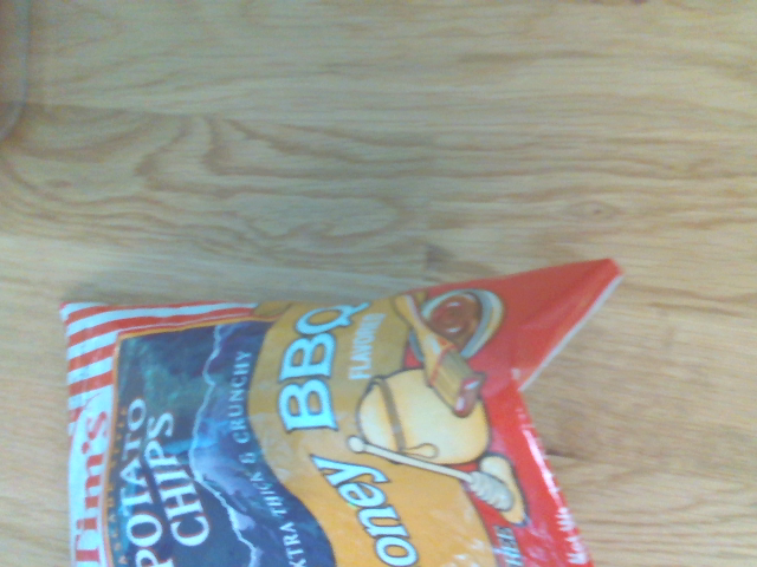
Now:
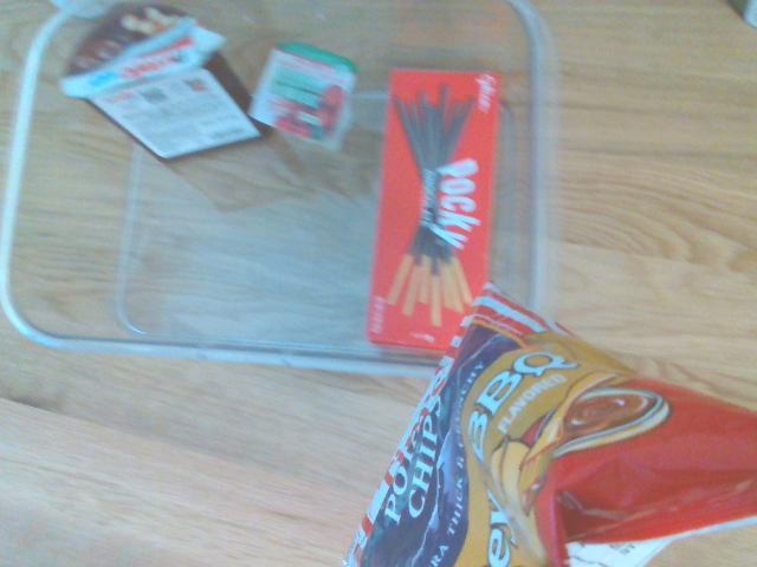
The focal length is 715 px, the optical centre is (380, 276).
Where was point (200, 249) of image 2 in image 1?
out of view
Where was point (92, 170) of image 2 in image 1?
out of view
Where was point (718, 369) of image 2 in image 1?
[297, 119]
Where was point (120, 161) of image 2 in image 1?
out of view
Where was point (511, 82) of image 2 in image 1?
out of view
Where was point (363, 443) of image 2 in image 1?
out of view
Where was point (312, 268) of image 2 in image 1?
out of view
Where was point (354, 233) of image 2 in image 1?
out of view
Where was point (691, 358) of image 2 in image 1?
[263, 110]
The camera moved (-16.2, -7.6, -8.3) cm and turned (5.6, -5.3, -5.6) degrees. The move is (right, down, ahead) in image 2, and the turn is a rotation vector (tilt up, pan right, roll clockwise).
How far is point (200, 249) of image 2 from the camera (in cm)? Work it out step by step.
In image 1: out of view, so can't triangulate
Depth ≈ 41.5 cm
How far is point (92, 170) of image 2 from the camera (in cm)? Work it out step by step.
In image 1: out of view, so can't triangulate
Depth ≈ 44.2 cm
